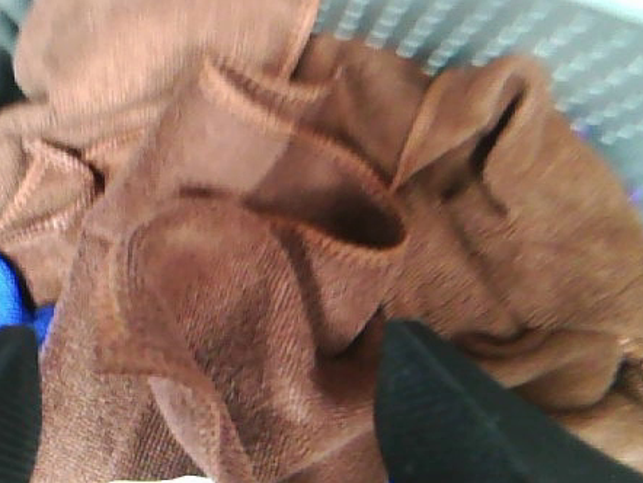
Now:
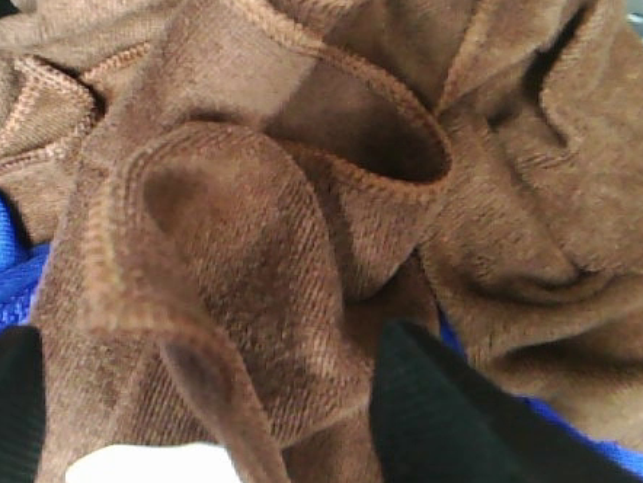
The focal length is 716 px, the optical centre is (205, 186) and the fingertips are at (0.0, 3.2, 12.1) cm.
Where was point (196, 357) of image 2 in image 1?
[187, 397]
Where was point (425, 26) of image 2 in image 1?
[381, 114]
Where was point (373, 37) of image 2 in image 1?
[337, 123]
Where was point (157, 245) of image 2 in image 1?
[154, 302]
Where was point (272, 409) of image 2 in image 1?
[253, 453]
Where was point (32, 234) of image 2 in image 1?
[36, 299]
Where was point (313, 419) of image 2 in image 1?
[289, 462]
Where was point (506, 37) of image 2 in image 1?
[449, 124]
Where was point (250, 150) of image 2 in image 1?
[232, 222]
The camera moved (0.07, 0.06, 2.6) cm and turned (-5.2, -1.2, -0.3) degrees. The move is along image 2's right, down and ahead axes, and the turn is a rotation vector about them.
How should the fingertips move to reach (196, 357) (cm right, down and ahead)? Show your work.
Match in image 1: (187, 397)
Lens distortion: small
Corrected for the turn = (187, 397) rotated by (5.2, 1.2, 0.3) degrees = (201, 328)
Shift in y = 328 - 357 = -29 px
Pixels from centre = 328 - 186 = 142 px
Depth = (focal length * move down - pixels from centre * move ahead) / shift = (716 * 0.06 - 142 * 2.6) / (-29) = (42.96 - 369.2) / (-29) = -326.24 / (-29) = 11.2 cm
Right of the camera = (x - centre x) * depth / focal length = (196 - 205) * 11.2 / 716 = -0.1 cm
Down from the camera = (y - centre y) * depth / focal length = (357 - 186) * 11.2 / 716 = 2.7 cm
From the fingertips = (right, down, depth) - fingertips = (-0.1, 2.7, 11.2) - (0.0, 3.2, 12.1) = (-0.1, -0.5, -0.9) cm
Would the fingertips close on that exact spot? yes
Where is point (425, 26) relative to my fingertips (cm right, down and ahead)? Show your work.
Match in image 1: (381, 114)
Lens distortion: small
Corrected for the turn = (381, 114) rotated by (5.2, 1.2, 0.3) degrees = (400, 48)
Shift in x = 400 - 425 = -25 px
Pixels from centre = 400 - 205 = 195 px
Depth = (focal length * move right - pixels from centre * move ahead) / shift = (716 * 0.07 - 195 * 2.6) / (-25) = (50.12 - 507) / (-25) = -456.88 / (-25) = 18.3 cm
Right of the camera = (x - centre x) * depth / focal length = (425 - 205) * 18.3 / 716 = 5.6 cm
Down from the camera = (y - centre y) * depth / focal length = (26 - 186) * 18.3 / 716 = -4.1 cm
From the fingertips = (right, down, depth) - fingertips = (5.6, -4.1, 18.3) - (0.0, 3.2, 12.1) = (5.6, -7.3, 6.2) cm
Would the fingertips close on that exact spot? no
